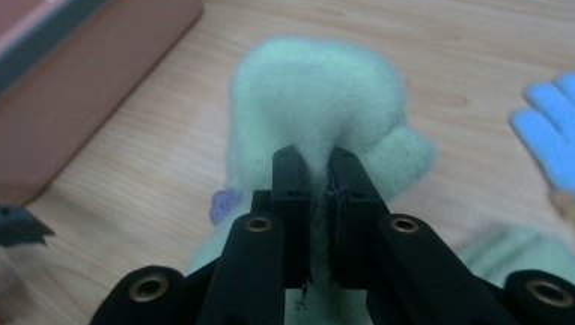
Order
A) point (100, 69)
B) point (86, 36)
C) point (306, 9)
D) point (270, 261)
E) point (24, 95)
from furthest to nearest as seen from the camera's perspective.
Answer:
1. point (306, 9)
2. point (100, 69)
3. point (86, 36)
4. point (24, 95)
5. point (270, 261)

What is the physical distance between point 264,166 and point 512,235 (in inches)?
6.45

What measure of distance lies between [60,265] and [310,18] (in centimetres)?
26.9

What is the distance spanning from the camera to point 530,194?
199mm

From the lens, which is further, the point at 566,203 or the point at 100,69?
the point at 100,69

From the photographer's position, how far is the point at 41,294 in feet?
0.63

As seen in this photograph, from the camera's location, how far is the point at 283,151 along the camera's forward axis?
10.0 centimetres

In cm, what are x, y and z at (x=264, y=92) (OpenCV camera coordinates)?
(-0.8, -2.4, 11.1)

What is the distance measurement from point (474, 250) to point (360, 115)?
12.6cm

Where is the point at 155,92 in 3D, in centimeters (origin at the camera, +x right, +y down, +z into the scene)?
(-10.8, -5.7, 26.5)

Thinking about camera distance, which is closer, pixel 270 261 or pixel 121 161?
pixel 270 261

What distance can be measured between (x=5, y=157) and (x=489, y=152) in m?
0.30

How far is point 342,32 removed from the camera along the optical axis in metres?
0.28

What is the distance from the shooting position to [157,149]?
23.7cm

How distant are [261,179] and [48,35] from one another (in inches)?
6.72

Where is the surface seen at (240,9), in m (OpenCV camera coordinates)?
(-0.045, -0.145, 0.307)

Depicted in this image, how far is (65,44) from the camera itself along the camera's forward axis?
19.6 cm

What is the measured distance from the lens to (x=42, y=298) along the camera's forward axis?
0.629ft

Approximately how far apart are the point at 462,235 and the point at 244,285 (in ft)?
0.58

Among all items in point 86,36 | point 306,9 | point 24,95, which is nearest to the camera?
point 24,95

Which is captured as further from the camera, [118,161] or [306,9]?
[306,9]

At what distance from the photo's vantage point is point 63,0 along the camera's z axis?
186 millimetres

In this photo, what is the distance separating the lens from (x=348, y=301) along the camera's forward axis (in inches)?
3.53
